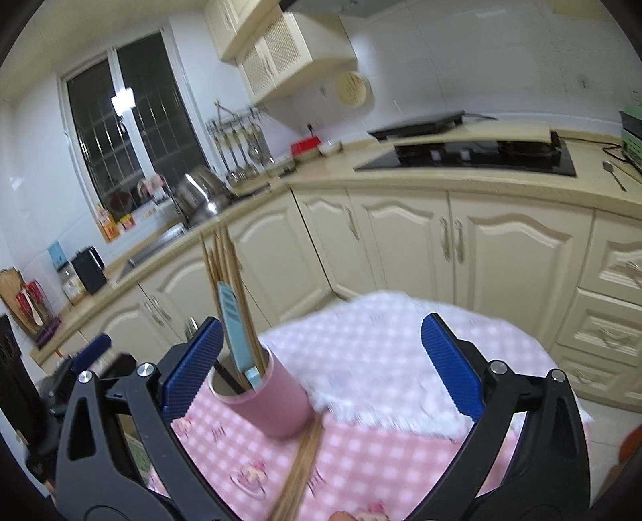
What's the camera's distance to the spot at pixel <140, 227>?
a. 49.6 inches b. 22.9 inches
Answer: a.
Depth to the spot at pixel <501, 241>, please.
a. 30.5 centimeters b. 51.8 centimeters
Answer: b.
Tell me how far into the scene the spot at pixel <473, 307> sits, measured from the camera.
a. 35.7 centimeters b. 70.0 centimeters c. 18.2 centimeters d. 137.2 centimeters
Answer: b.
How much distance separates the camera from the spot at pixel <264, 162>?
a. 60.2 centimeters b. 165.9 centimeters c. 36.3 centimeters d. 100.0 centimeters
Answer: b.
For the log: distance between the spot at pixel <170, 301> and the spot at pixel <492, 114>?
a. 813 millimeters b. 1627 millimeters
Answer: b.
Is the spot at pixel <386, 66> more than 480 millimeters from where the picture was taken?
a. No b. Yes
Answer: b.
